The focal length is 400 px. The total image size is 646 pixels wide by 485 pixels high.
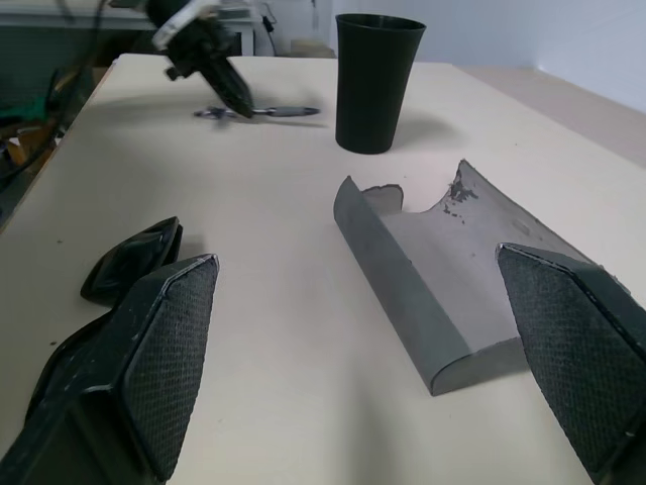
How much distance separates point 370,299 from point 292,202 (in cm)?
11.6

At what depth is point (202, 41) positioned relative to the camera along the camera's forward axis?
0.38 meters

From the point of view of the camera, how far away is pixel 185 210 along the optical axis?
0.983 ft

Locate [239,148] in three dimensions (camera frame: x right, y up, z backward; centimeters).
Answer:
(-8.0, 9.0, -39.3)

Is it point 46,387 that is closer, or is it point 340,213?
point 46,387

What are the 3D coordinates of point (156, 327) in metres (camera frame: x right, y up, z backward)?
(-0.027, -0.015, -0.066)

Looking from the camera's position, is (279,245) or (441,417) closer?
(441,417)

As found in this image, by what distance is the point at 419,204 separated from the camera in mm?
336

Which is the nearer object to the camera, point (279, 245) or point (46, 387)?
point (46, 387)

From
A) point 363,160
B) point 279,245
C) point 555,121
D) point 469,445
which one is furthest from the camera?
point 555,121

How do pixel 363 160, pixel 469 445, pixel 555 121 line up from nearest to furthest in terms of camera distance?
pixel 469 445 → pixel 363 160 → pixel 555 121

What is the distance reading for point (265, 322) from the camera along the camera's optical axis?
21.9 cm

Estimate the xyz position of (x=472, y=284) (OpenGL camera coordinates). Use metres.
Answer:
(0.098, -0.029, -0.257)

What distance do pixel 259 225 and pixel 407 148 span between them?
20.9 cm

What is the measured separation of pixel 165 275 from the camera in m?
0.08

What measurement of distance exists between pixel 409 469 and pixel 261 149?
12.23 inches

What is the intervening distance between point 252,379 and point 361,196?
0.14 metres

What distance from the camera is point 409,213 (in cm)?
32.0

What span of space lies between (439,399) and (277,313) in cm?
9.5

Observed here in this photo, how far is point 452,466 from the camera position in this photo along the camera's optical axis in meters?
0.17

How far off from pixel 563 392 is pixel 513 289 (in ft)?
0.08

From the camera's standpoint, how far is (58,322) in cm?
21.0

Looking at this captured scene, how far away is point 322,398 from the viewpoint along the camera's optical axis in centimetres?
18.5
